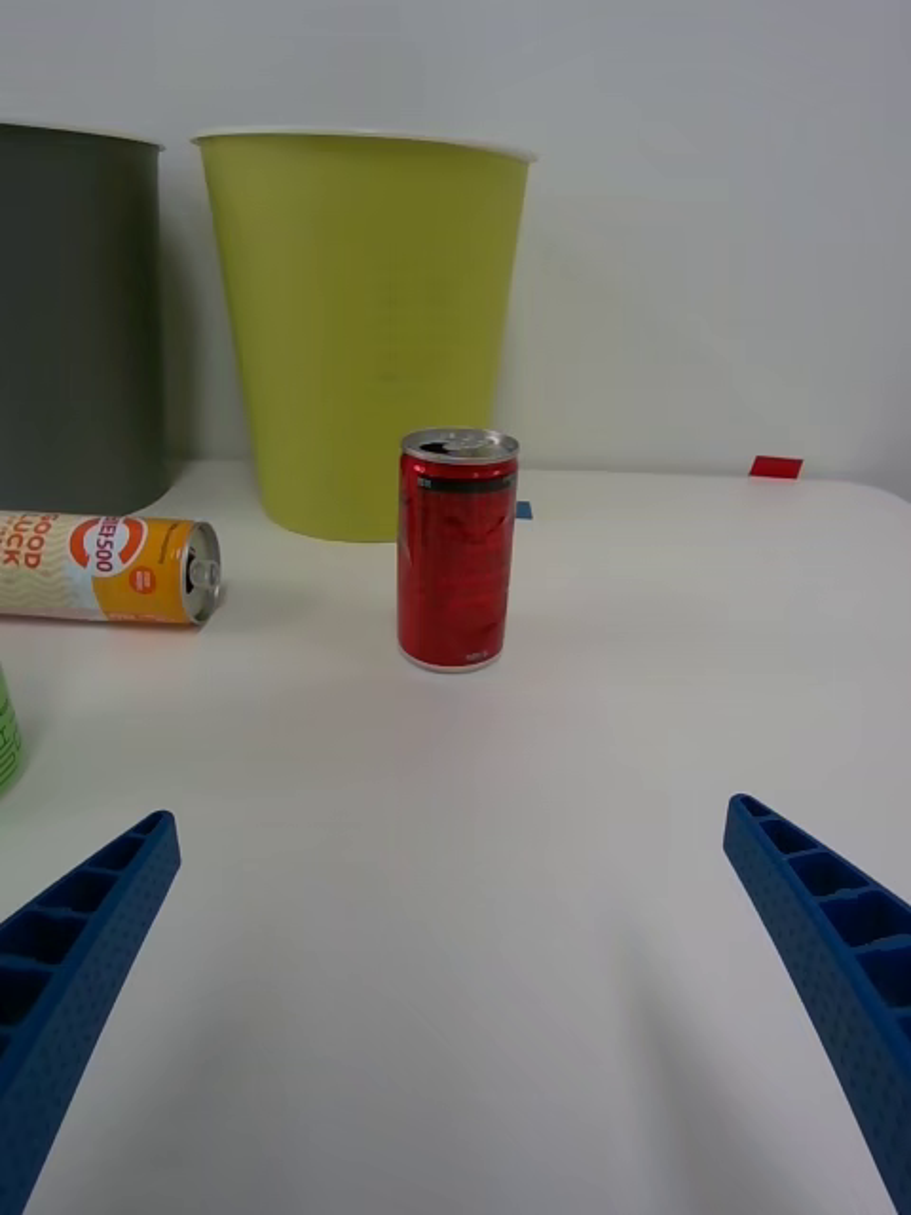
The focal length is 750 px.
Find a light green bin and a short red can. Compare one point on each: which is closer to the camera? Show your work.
Light green bin: pixel (363, 327), depth ≈ 42.4 cm
Short red can: pixel (458, 551), depth ≈ 32.1 cm
Comparison: 32.1 < 42.4
Closer to the camera: short red can
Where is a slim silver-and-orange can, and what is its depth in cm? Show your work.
Pixel: (103, 566)
Edge pixels: (108, 622), (112, 518)
Apparent size = √((112 − 108)² + (622 − 518)²) = 104 px
True size ≈ 5.2 cm
Depth = focal length × true size / apparent size = 750 × 5.2 / 104 = 37.5 cm
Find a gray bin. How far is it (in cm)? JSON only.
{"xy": [74, 319], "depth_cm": 44.5}
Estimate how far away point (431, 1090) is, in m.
0.186
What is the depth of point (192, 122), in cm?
52.0
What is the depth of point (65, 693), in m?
0.329
